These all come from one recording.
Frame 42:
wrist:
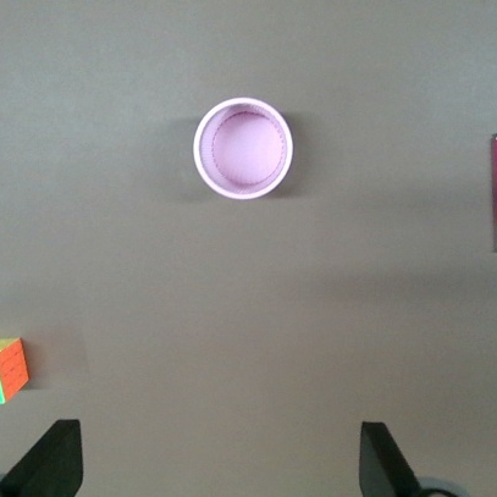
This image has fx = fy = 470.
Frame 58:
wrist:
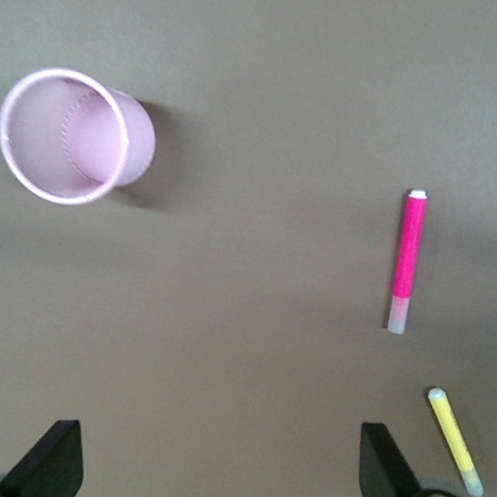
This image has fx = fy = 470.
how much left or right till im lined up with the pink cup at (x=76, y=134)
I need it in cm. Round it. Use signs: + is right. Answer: -14
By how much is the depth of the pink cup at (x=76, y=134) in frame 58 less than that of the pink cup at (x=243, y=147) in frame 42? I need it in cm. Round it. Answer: 11
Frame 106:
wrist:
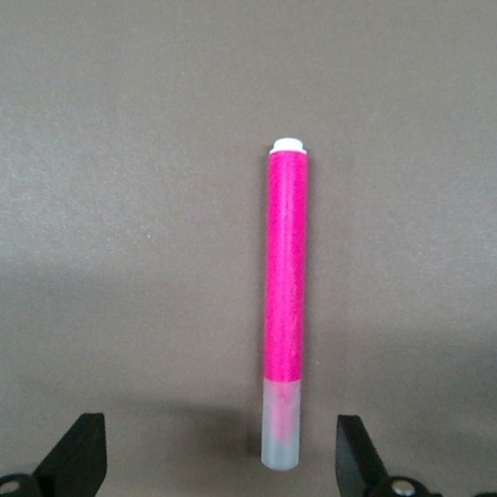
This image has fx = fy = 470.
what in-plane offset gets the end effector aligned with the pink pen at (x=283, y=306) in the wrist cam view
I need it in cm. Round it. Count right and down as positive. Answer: [2, -5]
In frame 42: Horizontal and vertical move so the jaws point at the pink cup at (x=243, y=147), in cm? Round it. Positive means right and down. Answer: [0, -17]
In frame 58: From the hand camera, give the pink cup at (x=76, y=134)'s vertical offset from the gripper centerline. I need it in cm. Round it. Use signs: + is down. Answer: -16
